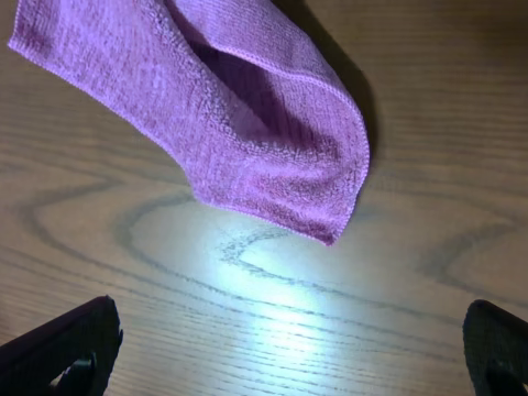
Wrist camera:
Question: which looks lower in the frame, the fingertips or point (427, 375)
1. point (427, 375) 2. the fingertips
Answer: 1

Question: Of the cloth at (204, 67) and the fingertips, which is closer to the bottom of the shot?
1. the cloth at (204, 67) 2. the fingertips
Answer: 2

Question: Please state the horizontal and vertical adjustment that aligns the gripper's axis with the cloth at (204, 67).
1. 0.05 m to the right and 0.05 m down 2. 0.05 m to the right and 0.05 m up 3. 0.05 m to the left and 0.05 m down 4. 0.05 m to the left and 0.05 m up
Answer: 4

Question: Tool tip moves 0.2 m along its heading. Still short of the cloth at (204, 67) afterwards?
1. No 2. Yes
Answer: 1

